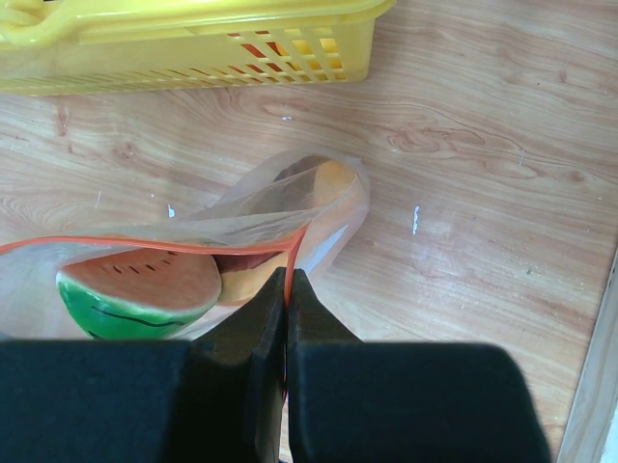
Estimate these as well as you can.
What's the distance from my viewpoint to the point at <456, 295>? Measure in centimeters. Approx. 34.8 centimeters.
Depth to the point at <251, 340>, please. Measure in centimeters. Approx. 8.0 centimeters.
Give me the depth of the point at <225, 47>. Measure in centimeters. Approx. 21.2 centimeters.
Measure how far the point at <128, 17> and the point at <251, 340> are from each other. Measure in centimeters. Approx. 12.2 centimeters.
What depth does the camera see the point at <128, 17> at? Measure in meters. Approx. 0.131 meters.
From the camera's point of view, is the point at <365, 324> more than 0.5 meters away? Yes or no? No.
